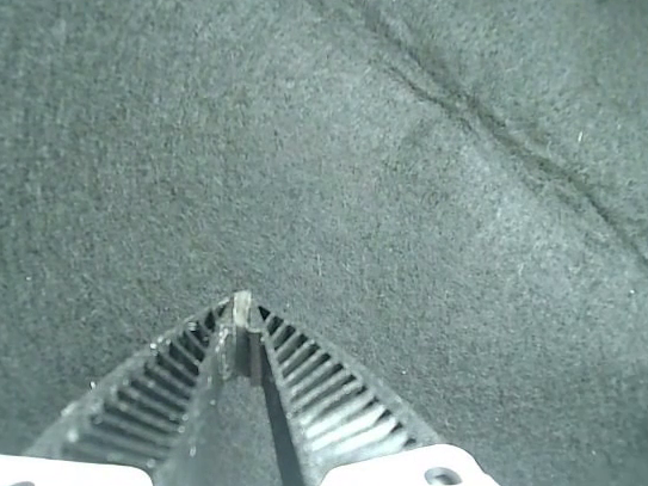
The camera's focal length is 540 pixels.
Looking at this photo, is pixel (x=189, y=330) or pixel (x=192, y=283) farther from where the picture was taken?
pixel (x=192, y=283)
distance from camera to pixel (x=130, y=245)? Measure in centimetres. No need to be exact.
approximately 13 cm
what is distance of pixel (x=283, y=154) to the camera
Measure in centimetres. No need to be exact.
approximately 14 cm
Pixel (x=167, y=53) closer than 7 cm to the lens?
nope
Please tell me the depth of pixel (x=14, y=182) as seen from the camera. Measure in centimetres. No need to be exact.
approximately 13 cm
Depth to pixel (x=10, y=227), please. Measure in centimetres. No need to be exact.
approximately 12 cm
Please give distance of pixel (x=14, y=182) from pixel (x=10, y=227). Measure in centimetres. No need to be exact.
approximately 1 cm
